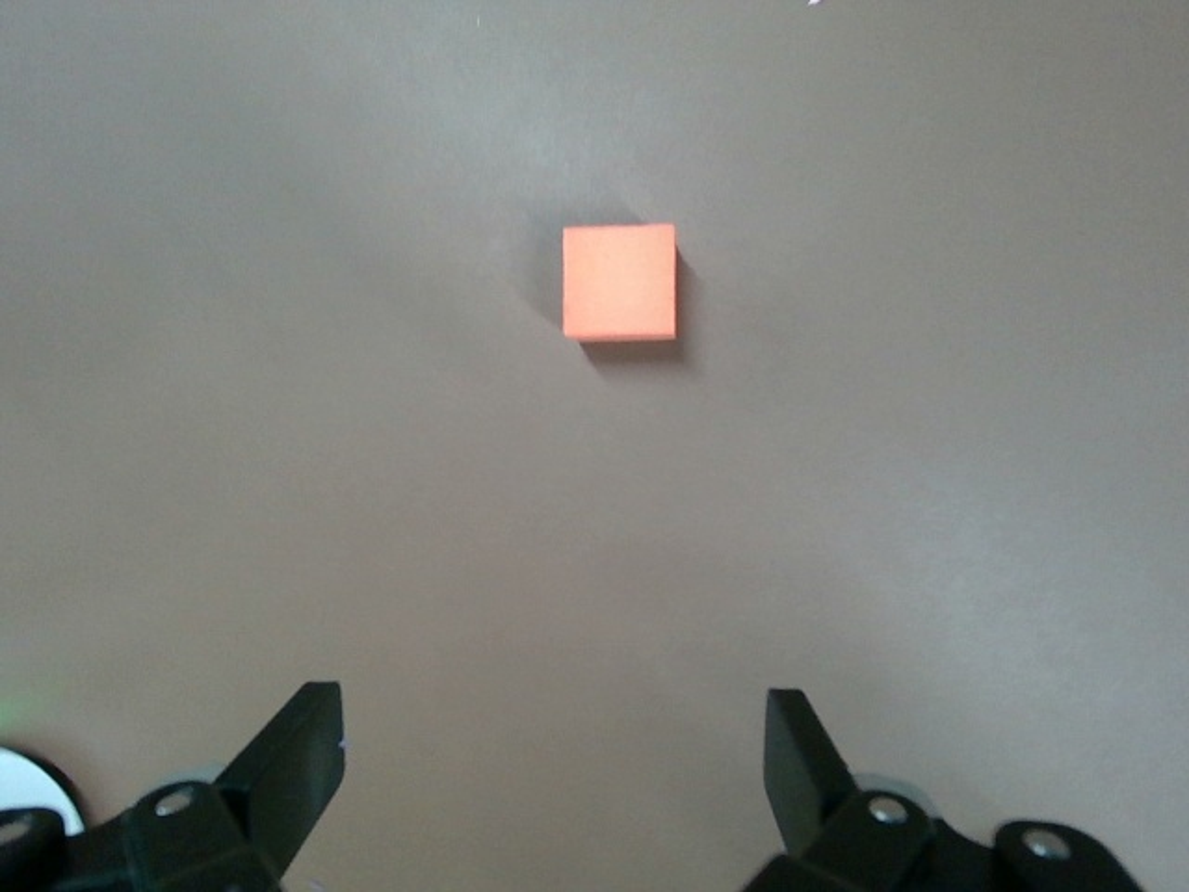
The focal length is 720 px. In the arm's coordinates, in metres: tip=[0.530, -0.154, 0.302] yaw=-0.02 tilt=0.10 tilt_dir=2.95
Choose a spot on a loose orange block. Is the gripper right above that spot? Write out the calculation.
Loose orange block: at (621, 283)
Spot straight below the gripper: (632, 515)
Gap right in the image ≈ 0.000 m
Gap up in the image ≈ 0.140 m
Image right, in the arm's axes = (cos(yaw), sin(yaw)) = (cos(-0.02), sin(-0.02)) = (1.000, -0.020)
Image up, in the arm's axes = (-sin(yaw), cos(yaw)) = (0.020, 1.000)
Move = gap right * image right + gap up * image up = 0.000 * (1.000, -0.020) + 0.140 * (0.020, 1.000) = (0.003, 0.140) m
Goal = tip + move = (0.530, -0.154) + (0.003, 0.140) = (0.533, -0.014) m
Length of the move = sqrt(0.003^2 + 0.140^2) = 0.140 m
Lined up (within 0.02 m)? 0.140 >= 0.02, so no
